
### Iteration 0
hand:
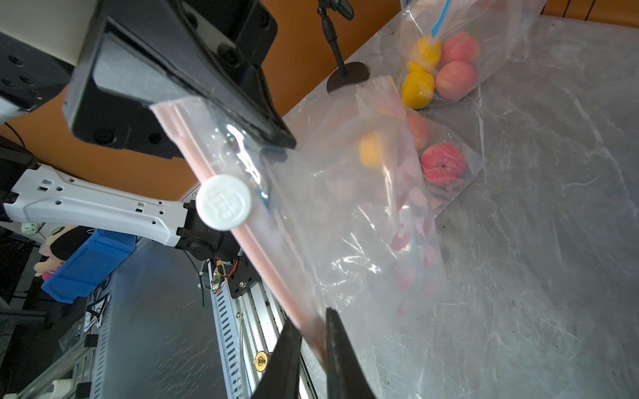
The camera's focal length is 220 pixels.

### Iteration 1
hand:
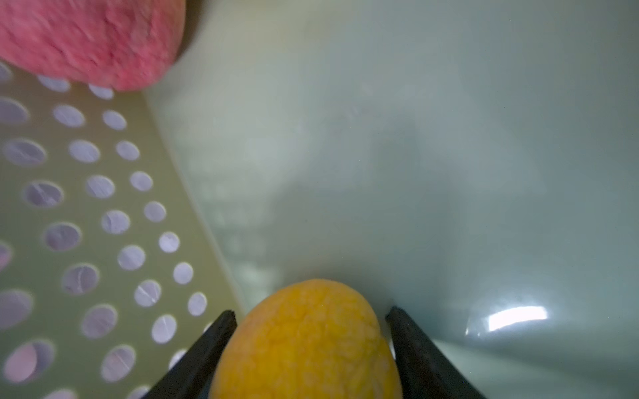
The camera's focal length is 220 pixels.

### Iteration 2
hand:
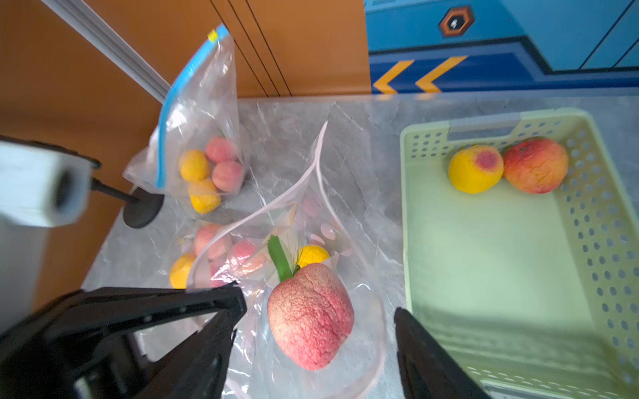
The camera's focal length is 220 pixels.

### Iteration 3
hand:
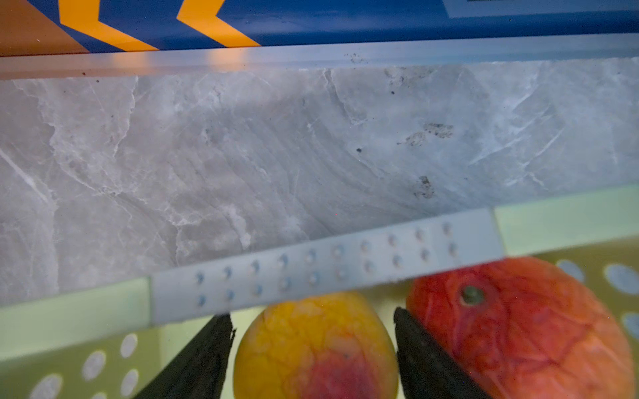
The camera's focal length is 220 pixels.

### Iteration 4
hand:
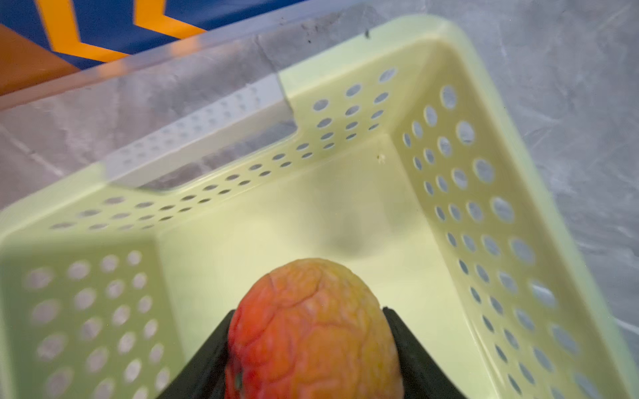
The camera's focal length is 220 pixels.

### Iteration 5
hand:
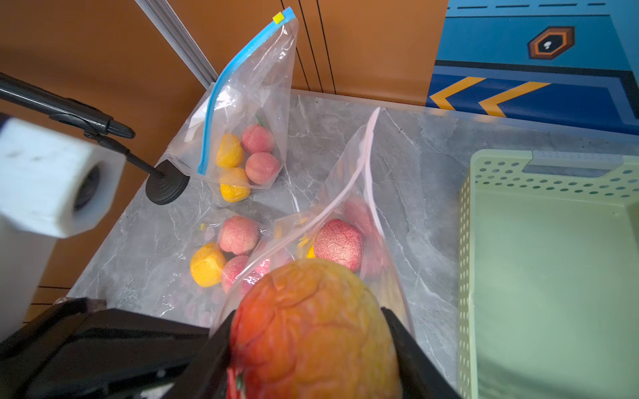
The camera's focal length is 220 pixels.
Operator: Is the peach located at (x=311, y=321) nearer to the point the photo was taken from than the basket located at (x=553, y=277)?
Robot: Yes.
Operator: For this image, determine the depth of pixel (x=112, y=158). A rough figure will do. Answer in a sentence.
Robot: The distance between the camera and pixel (x=112, y=158) comes out to 9 cm.
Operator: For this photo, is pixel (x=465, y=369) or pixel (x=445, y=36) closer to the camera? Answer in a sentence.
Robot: Between pixel (x=465, y=369) and pixel (x=445, y=36), the one more in the foreground is pixel (x=465, y=369).
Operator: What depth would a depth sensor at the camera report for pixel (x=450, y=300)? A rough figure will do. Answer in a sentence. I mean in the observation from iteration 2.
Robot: The depth of pixel (x=450, y=300) is 30 cm.
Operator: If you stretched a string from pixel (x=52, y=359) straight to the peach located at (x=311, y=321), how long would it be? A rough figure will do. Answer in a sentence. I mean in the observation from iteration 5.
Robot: The segment joining pixel (x=52, y=359) and the peach located at (x=311, y=321) has a length of 9 cm.
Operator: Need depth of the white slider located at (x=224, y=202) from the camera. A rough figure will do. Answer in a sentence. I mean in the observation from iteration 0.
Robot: Seen from the camera, the white slider located at (x=224, y=202) lies at a depth of 6 cm.
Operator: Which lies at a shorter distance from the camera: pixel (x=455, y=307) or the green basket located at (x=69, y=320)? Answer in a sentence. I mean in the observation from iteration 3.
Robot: From the camera's viewpoint, the closer of pixel (x=455, y=307) and the green basket located at (x=69, y=320) is the green basket located at (x=69, y=320).
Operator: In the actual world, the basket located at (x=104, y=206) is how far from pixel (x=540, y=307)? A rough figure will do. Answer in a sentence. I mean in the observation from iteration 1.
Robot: The segment joining the basket located at (x=104, y=206) and pixel (x=540, y=307) has a length of 18 cm.
